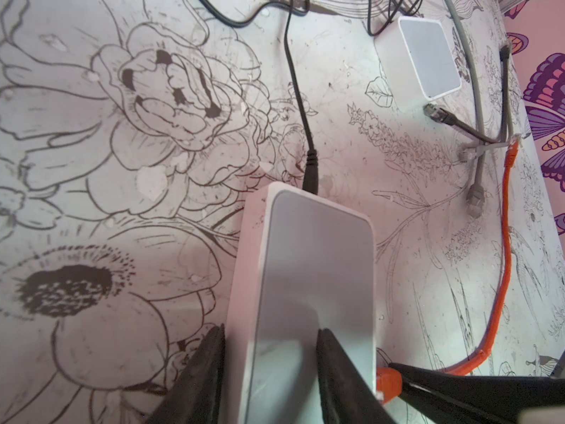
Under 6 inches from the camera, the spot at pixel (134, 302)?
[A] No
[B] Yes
[B]
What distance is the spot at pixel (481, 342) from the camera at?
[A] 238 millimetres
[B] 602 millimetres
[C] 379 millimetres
[A]
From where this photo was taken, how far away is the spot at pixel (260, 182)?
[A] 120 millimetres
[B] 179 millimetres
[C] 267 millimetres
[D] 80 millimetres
[A]
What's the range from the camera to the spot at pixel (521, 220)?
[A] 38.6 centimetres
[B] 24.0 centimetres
[A]
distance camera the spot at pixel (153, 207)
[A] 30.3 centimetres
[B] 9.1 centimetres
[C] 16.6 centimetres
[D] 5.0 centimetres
[B]
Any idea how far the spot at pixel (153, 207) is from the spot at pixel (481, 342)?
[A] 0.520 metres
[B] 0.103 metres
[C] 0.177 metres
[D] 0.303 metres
[D]
